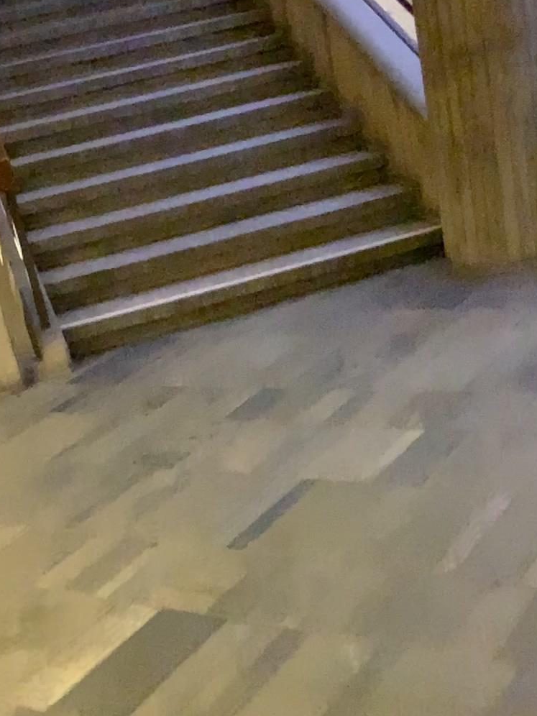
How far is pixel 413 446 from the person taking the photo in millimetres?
3499

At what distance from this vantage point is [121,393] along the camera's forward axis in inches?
177

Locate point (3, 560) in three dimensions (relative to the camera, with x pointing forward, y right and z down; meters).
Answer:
(3.25, -0.76, 0.58)

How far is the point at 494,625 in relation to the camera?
2490 mm

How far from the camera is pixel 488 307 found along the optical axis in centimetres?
470

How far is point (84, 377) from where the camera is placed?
4777 millimetres

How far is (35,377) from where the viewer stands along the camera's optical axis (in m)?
4.88

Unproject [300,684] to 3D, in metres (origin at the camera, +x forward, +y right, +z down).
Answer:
(2.40, 0.07, 0.70)

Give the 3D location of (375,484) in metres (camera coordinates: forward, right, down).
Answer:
(3.29, 0.31, 0.37)

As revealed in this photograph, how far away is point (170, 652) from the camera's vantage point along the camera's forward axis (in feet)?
8.59

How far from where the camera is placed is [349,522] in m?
3.09

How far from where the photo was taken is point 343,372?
426 cm
